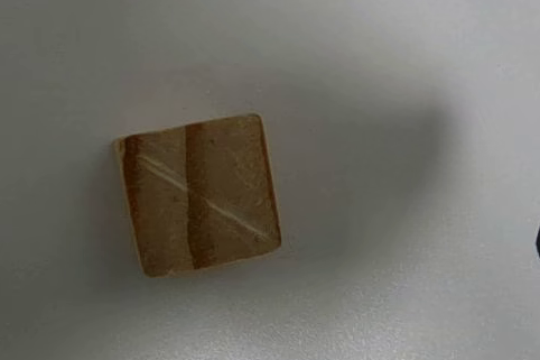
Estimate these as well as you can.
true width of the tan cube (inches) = 1.1
